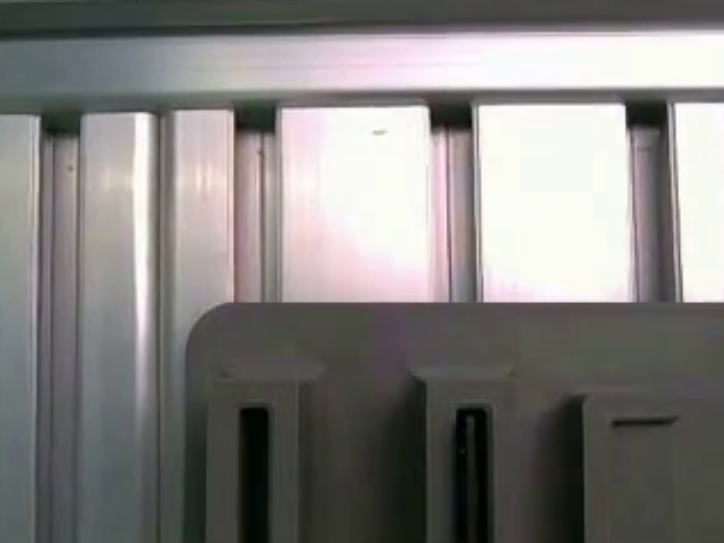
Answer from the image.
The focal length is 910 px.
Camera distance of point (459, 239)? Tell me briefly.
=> 18 cm or so.
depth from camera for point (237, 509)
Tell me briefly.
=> That's 15 cm.
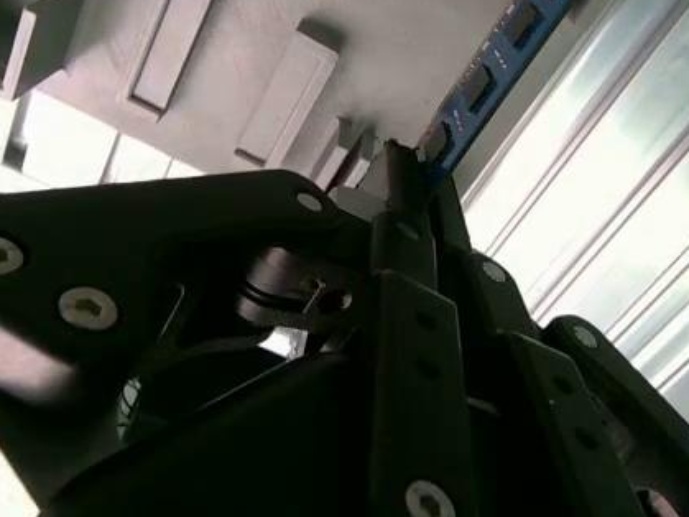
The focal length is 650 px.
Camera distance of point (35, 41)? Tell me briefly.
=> 21 cm or so.
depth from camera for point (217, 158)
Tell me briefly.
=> That's 26 cm.
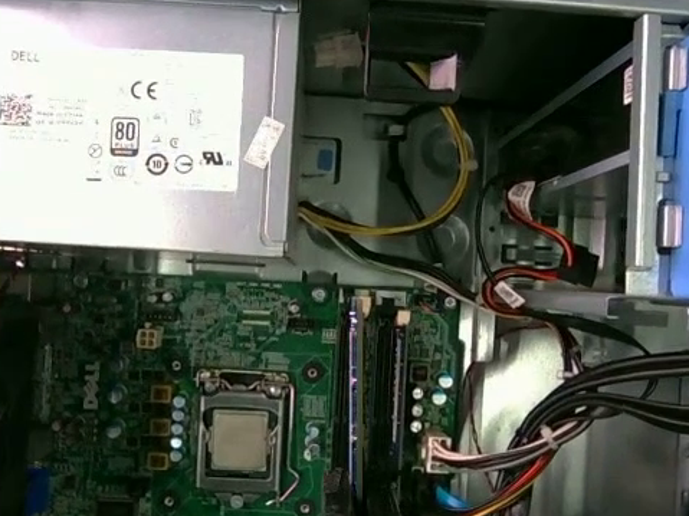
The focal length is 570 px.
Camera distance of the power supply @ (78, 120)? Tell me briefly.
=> 17 cm or so.
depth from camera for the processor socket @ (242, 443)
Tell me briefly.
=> That's 30 cm.
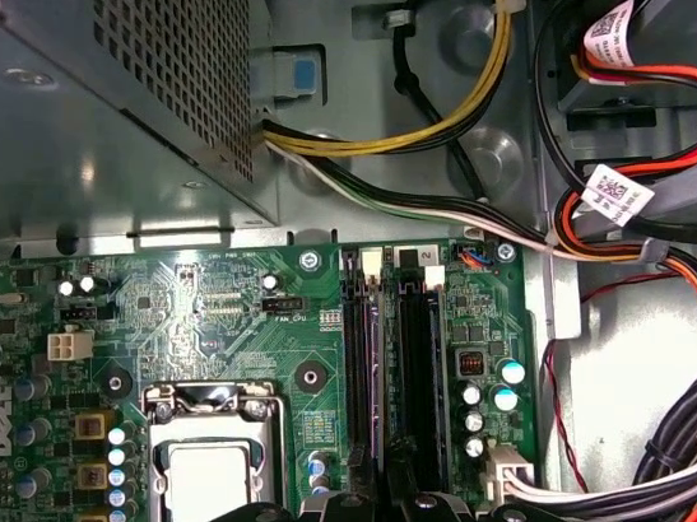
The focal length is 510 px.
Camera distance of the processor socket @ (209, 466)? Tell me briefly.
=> 18 cm or so.
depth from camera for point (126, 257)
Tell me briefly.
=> That's 20 cm.
